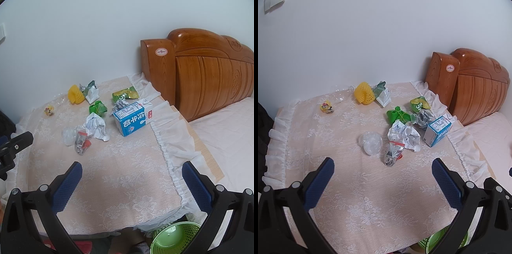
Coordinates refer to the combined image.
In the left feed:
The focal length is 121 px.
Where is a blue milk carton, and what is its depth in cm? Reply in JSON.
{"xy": [132, 121], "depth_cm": 31.8}
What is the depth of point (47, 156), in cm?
32.0
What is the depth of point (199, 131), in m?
0.680
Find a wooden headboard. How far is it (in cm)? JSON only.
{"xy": [210, 74], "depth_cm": 52.5}
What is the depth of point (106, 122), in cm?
38.9
